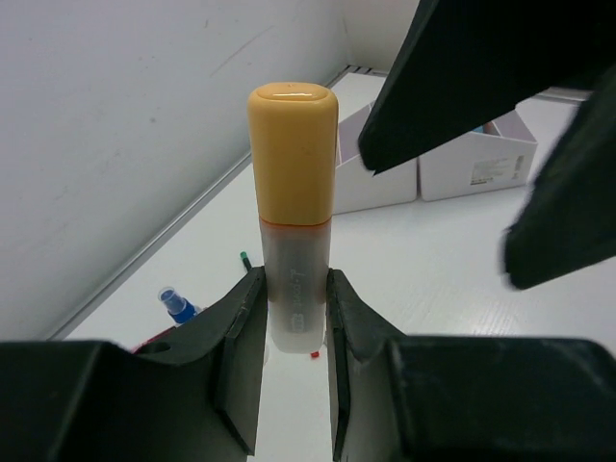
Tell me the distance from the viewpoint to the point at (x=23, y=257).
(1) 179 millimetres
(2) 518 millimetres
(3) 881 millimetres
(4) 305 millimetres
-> 2
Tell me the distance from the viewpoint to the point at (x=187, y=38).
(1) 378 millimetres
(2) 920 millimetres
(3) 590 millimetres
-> 3
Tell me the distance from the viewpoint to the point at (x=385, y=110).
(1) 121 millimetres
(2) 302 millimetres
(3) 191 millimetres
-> 1
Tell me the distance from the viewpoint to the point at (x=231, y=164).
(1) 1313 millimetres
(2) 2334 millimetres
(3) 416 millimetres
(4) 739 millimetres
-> 4
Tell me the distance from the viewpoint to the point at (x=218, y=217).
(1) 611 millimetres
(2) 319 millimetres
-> 1
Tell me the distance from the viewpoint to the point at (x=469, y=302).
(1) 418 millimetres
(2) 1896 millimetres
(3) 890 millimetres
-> 1
